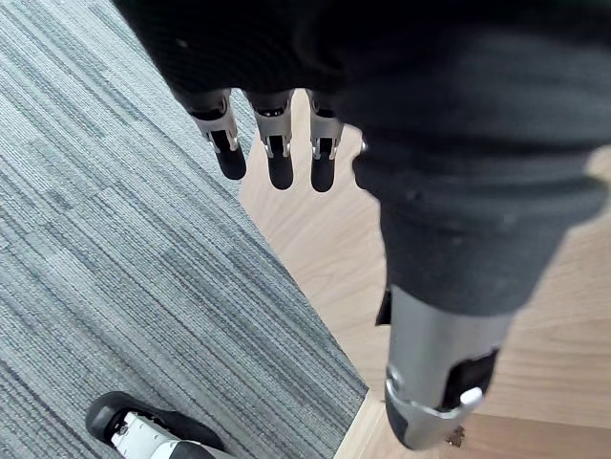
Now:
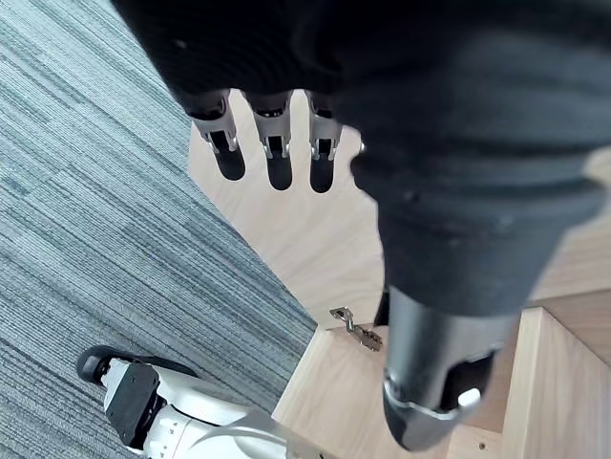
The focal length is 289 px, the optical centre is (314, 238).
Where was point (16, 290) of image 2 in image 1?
[39, 315]
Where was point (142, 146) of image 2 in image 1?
[194, 168]
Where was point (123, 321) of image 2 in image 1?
[147, 363]
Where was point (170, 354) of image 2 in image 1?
[194, 410]
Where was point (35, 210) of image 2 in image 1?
[75, 227]
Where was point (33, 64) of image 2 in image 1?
[97, 79]
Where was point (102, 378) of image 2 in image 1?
[114, 437]
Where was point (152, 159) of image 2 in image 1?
[202, 181]
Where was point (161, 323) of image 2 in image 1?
[189, 370]
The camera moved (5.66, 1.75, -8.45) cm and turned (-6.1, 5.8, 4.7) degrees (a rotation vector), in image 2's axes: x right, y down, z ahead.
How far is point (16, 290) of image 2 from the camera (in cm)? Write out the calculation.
In image 1: (39, 315)
Lens distortion: small
Corrected for the turn = (39, 315) rotated by (6.1, -5.8, -4.7) degrees = (-7, 314)
Disparity in y = 314 - 290 = 24 px
Pixels from centre = 314 - 238 = 76 px
Depth = (focal length * move down - pixels from centre * move ahead) / disparity = (289 * 1.75 - 76 * (-8.45)) / 24 = (505.75 - (-642.2)) / 24 = 1147.95 / 24 = 47.8 cm
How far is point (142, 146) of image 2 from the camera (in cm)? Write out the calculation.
In image 1: (194, 168)
Lens distortion: small
Corrected for the turn = (194, 168) rotated by (6.1, -5.8, -4.7) degrees = (146, 142)
Disparity in x = 146 - 142 = 4 px, too small to triangulate
Depth by eye: about 63.8 cm
